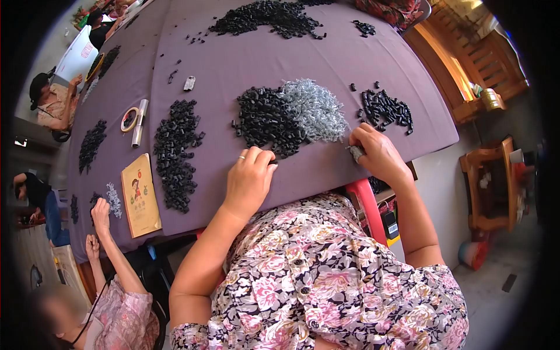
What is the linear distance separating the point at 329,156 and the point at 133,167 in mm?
531

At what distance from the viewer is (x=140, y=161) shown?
395 millimetres

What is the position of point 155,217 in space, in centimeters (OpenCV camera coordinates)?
(-31.0, 8.2, 37.0)

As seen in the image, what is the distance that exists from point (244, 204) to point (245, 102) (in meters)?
0.224

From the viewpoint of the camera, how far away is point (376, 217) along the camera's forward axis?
364 millimetres

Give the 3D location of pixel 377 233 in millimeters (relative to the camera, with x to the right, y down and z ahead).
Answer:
(233, 112, 362)

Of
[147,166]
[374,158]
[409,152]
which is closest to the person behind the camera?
[374,158]

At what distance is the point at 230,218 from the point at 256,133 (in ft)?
0.570

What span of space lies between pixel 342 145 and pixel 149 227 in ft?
1.680

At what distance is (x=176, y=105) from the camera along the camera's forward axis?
15.09 inches

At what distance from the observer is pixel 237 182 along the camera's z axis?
0.981 ft

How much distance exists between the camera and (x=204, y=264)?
0.266m

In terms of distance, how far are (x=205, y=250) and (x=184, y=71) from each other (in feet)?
1.613

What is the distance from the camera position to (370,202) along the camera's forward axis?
0.370 meters

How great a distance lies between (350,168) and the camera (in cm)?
35.1

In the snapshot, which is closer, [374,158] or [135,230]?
[374,158]

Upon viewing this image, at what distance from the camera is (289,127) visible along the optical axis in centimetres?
34.4

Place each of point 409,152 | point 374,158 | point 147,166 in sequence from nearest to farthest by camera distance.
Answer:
point 374,158 < point 409,152 < point 147,166

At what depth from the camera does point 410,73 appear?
363 millimetres

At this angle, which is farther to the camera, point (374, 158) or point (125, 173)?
point (125, 173)

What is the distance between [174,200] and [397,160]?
462 millimetres

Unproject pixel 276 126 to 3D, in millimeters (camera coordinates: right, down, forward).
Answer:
(-2, -115, 342)
